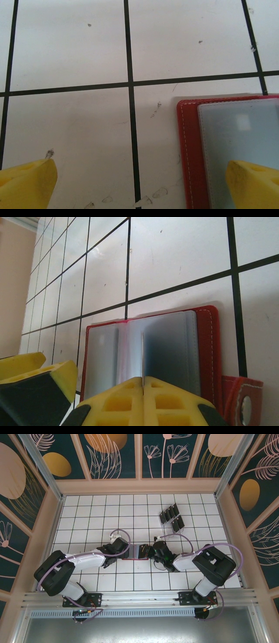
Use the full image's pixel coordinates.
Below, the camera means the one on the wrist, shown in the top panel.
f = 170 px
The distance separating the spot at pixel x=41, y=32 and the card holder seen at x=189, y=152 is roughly 156 mm.
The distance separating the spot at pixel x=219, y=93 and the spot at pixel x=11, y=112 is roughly 160 mm.
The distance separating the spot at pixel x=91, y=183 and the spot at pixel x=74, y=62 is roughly 94 mm.
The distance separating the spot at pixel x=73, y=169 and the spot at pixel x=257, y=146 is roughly 130 mm.
